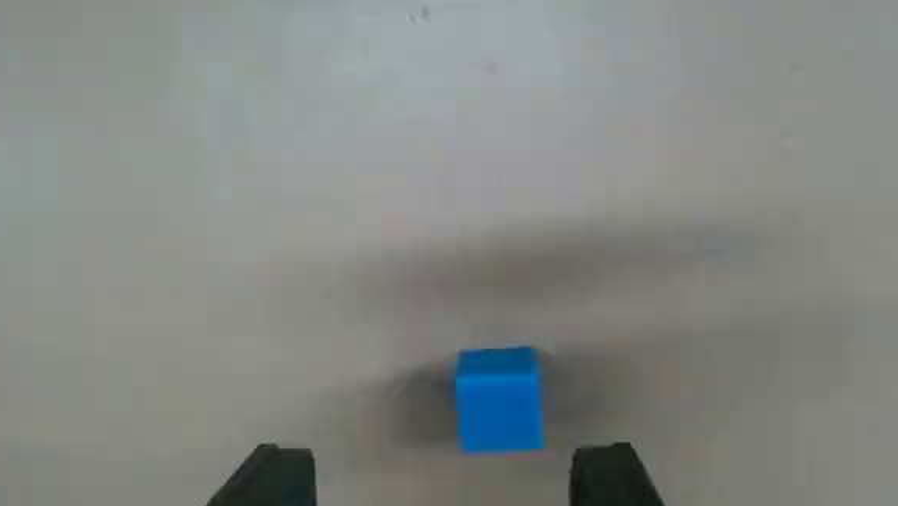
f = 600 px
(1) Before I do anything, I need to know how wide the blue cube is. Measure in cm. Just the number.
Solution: 3.5
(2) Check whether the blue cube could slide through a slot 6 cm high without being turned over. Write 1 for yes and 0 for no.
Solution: 1
